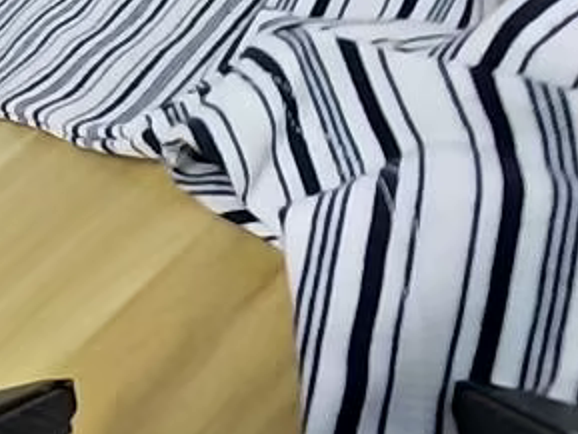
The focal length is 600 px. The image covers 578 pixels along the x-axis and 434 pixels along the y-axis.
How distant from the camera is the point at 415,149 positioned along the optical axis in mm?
129

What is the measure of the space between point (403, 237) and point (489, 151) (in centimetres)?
2.5

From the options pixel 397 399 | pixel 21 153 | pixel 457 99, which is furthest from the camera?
pixel 21 153

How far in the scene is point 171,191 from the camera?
0.158m

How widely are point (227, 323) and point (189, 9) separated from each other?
0.120 m

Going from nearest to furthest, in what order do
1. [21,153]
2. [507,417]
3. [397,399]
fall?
[507,417] < [397,399] < [21,153]

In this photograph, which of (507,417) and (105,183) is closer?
(507,417)

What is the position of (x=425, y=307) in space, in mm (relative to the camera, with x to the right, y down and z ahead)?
(24, 16, 108)

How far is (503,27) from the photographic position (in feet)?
0.477

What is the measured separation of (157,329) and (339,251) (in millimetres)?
45

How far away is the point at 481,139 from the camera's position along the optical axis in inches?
4.98

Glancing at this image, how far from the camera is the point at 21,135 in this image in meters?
0.193

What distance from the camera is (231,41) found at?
188mm

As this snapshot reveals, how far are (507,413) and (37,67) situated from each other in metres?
0.194

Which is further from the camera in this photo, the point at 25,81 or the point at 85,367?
the point at 25,81

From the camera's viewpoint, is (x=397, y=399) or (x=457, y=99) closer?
(x=397, y=399)

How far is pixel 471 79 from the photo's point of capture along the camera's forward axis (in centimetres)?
13.8

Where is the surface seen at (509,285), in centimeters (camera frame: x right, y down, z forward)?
(3.9, 1.2, 11.0)

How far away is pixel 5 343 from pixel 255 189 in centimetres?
7.1

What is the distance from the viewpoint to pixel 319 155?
0.139 m

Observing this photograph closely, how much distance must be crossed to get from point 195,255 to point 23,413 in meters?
0.069

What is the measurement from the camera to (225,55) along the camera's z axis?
183mm

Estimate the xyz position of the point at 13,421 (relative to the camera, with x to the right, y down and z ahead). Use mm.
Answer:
(-37, 27, 75)
